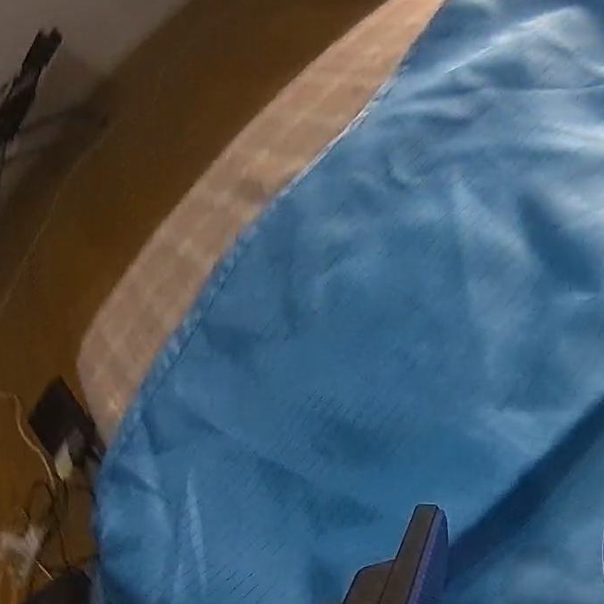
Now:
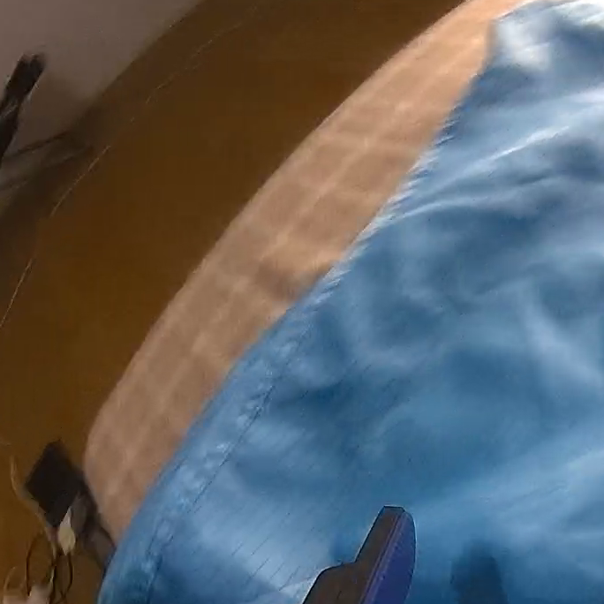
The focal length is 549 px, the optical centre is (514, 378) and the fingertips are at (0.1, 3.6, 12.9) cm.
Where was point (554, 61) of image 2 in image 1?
out of view
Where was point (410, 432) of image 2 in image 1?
[347, 289]
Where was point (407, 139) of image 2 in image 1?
[372, 74]
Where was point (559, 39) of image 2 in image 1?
out of view
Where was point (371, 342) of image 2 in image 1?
[314, 219]
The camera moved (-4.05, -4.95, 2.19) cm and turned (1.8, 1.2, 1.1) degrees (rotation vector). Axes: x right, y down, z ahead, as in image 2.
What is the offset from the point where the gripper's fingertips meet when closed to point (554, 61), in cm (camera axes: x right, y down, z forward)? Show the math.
Match in image 1: out of view, so can't triangulate
Estimated depth: about 26.5 cm
Right of the camera: about 2.2 cm
Down from the camera: about -17.5 cm
Offset = (right, down, depth) - fingertips = (2.2, -17.5, 26.5) - (0.1, 3.6, 12.9) = (2.1, -21.1, 13.6) cm
Is that point where the fingertips would close? no
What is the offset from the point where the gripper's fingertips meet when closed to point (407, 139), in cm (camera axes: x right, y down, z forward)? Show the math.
Match in image 1: (372, 74)
Lens distortion: too large to triangulate
Estimated depth: about 29.1 cm
Right of the camera: about -6.2 cm
Down from the camera: about -13.8 cm
Offset = (right, down, depth) - fingertips = (-6.2, -13.8, 29.1) - (0.1, 3.6, 12.9) = (-6.3, -17.4, 16.2) cm
Is that point where the fingertips would close? no
